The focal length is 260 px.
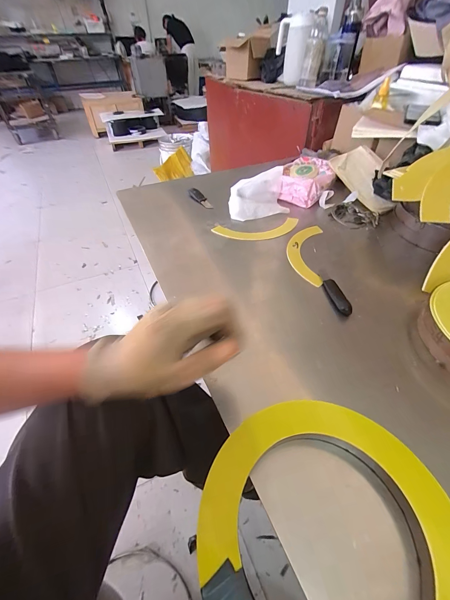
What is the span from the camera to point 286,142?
4.596ft

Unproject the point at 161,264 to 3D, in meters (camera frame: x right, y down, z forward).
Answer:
(-0.121, -0.067, 0.505)

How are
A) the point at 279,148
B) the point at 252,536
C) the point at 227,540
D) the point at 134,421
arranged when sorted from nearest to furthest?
1. the point at 227,540
2. the point at 134,421
3. the point at 252,536
4. the point at 279,148

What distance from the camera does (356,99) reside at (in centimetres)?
84.6

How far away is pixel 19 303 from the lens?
1560mm

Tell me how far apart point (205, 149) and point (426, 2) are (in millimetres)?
1680

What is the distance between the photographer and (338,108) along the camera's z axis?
0.876 m

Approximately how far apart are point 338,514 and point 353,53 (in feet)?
4.953

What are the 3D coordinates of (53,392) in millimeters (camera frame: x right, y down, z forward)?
(-178, 96, 274)

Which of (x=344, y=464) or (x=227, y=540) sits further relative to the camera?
(x=344, y=464)

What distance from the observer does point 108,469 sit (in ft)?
1.192

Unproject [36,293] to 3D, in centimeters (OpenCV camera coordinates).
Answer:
(-112.0, -3.7, 156.6)

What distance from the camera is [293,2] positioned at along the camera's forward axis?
5.052 ft

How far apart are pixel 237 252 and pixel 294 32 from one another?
3.894 ft

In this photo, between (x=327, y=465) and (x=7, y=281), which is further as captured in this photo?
(x=7, y=281)

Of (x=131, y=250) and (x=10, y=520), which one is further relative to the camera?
(x=131, y=250)

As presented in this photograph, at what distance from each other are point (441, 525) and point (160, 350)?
27.0cm

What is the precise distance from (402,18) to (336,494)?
4.653ft

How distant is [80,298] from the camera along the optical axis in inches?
60.94

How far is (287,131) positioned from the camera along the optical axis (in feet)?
4.278

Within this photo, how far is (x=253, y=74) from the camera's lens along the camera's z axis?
4.222 ft

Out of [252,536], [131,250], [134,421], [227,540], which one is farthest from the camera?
[131,250]

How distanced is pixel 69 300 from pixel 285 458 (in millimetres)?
1613
